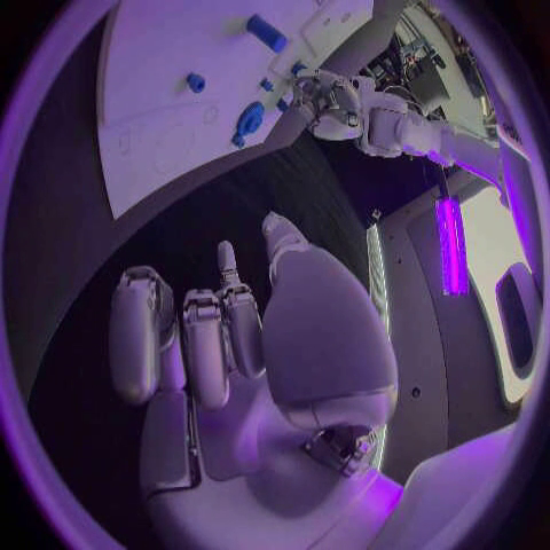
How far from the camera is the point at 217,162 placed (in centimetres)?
29.7

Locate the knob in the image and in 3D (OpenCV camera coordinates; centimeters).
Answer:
[250,118], at (-3.7, -22.5, 22.2)

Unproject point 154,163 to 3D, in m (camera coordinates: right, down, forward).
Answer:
(-0.145, -0.111, 0.139)

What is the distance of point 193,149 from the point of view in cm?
18.7

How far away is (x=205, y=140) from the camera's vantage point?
7.66 inches

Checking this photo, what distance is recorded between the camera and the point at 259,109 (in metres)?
0.214

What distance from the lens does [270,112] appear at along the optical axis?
277mm

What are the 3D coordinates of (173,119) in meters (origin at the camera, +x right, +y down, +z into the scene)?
(-0.107, -0.136, 0.115)

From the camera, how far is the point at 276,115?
304mm

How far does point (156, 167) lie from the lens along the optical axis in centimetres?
14.8

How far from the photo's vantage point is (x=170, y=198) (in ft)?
0.797

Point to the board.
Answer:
(159, 69)

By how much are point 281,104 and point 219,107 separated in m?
0.180
